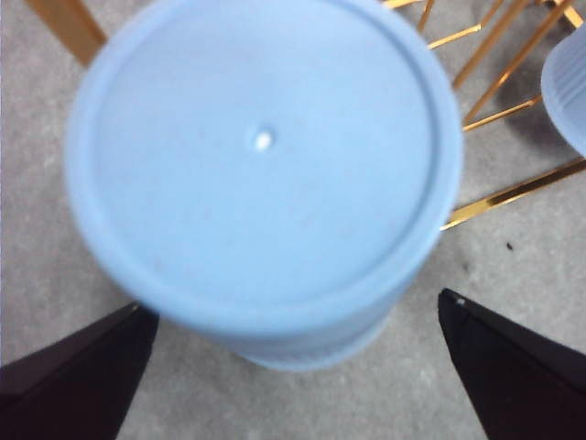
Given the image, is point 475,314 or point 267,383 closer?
point 475,314

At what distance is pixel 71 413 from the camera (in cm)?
8.9

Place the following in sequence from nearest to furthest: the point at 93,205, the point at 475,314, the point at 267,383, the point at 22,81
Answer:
the point at 93,205 < the point at 475,314 < the point at 267,383 < the point at 22,81

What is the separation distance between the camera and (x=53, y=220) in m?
0.213

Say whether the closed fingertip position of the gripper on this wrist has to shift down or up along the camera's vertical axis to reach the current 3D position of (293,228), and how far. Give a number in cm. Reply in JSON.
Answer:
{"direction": "up", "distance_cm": 2.6}

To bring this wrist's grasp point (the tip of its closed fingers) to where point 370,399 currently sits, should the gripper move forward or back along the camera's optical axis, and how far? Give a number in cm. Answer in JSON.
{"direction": "forward", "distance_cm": 5.9}

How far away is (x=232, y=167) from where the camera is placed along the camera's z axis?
6.3 centimetres

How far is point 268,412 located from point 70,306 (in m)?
0.108

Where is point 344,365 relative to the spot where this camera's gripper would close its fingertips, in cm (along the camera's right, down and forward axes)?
(2.1, 4.1, 6.2)

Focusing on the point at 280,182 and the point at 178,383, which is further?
the point at 178,383

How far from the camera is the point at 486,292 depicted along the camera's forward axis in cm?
20.3

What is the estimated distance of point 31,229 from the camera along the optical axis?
212mm

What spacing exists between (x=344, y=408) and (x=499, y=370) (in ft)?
0.348

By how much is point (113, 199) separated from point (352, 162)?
3.6 centimetres

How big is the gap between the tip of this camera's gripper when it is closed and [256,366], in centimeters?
7.8

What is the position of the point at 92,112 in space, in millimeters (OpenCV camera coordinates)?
(-33, -17, 66)

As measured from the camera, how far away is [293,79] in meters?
0.067

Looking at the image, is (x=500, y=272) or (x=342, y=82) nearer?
(x=342, y=82)

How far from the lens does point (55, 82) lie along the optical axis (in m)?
0.232

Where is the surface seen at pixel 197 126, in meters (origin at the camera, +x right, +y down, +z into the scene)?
(-0.016, -0.015, 0.065)

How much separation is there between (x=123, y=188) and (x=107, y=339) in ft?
0.180

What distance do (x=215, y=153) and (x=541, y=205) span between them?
20.3 centimetres

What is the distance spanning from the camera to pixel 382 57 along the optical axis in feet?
0.224

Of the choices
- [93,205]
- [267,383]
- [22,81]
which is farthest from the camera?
[22,81]

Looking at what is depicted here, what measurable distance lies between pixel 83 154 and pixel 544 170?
224 mm

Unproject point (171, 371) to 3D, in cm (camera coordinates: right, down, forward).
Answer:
(-6.0, 7.1, 19.6)

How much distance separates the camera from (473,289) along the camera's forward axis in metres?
0.203
